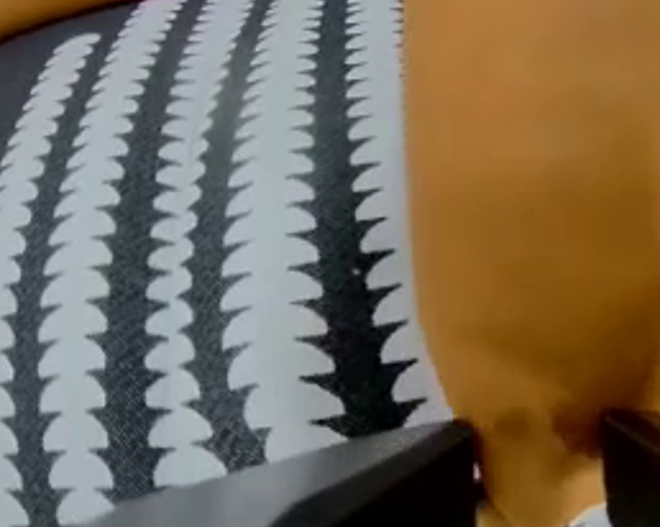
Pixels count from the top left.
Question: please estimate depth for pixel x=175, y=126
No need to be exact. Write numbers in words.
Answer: two hundred thirty-six millimetres

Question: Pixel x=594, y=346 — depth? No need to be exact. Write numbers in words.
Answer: seventy-six millimetres

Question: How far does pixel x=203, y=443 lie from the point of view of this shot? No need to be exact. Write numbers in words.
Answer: one hundred fifty-four millimetres

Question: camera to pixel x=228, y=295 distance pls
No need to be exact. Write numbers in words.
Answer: one hundred seventy-seven millimetres

